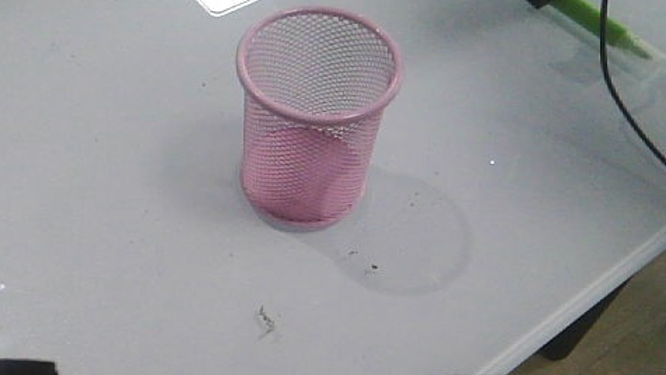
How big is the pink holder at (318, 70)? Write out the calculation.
Actual size ≈ 12.7 cm
Opposite edges: (319, 9), (319, 227)
Size in pixels = 227 − 9 = 218 px
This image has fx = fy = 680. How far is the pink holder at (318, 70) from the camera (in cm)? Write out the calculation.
Distance = focal length × actual size ÷ size in pixels = 680 × 12.7 ÷ 218 = 39.6 cm
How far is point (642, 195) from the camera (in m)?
0.45
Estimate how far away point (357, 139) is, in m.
0.37
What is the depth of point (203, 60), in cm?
50.7
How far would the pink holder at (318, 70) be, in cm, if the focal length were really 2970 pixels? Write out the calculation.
Distance = focal length × actual size ÷ size in pixels = 2970 × 12.7 ÷ 218 = 173.0 cm
